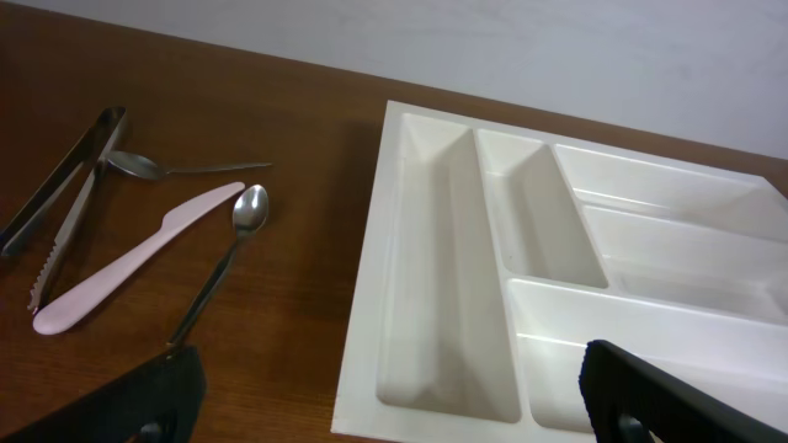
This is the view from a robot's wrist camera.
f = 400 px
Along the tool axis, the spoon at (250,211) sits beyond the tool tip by 20.9 cm.
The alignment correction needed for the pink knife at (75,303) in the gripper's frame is 18.9 cm to the left and 7.4 cm down.
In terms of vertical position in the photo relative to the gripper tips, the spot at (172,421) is further down.
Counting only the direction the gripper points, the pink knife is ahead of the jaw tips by 11.8 cm.
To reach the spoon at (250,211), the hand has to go left.
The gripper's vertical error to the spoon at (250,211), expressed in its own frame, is 5.5 cm down.
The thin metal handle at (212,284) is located 21.3 cm from the end effector's fingertips.
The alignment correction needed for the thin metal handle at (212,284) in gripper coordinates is 12.4 cm to the left and 8.4 cm down.
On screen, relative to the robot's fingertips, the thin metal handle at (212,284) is higher.
